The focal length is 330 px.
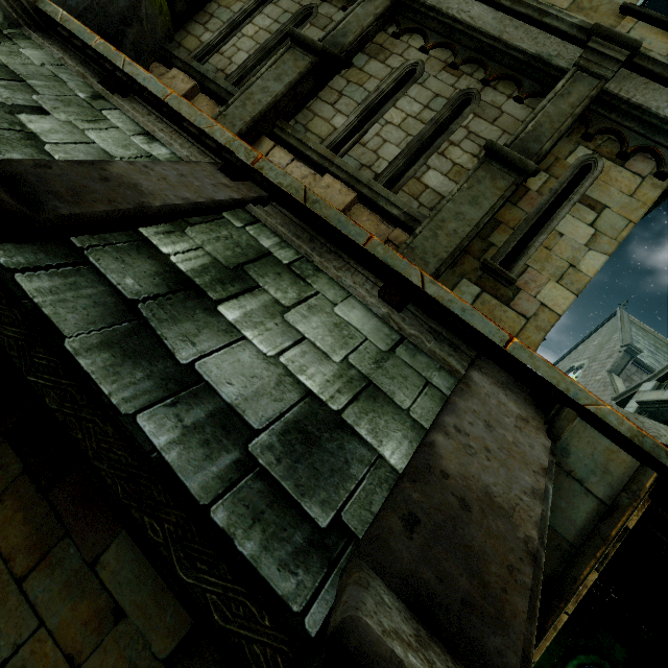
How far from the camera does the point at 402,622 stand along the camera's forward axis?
3.40ft

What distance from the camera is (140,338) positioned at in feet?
5.55

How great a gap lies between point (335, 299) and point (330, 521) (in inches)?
58.0

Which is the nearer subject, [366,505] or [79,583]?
[366,505]

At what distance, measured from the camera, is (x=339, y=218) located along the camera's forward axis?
2.75 meters

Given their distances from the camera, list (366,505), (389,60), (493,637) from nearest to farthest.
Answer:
(493,637), (366,505), (389,60)

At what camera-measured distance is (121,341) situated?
5.36 feet

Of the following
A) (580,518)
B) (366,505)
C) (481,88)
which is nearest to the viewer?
(366,505)

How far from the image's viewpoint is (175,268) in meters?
2.17

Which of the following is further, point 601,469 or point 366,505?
point 601,469

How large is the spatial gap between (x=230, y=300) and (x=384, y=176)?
3.83 metres

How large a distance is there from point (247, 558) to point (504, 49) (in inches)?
278

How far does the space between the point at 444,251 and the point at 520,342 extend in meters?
1.99

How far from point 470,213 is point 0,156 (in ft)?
14.3

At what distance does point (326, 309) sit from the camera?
7.74 feet

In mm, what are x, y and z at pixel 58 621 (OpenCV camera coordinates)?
(-1458, 1524, 1771)

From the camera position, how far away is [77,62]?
382 cm

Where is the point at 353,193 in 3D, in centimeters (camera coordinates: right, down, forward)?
(26, -192, 457)

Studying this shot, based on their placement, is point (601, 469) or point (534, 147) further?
point (534, 147)

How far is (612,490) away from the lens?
2.05m

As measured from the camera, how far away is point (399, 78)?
543 cm

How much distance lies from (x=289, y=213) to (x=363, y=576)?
9.16ft

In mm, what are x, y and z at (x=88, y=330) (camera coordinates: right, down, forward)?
(-1179, -18, 1602)
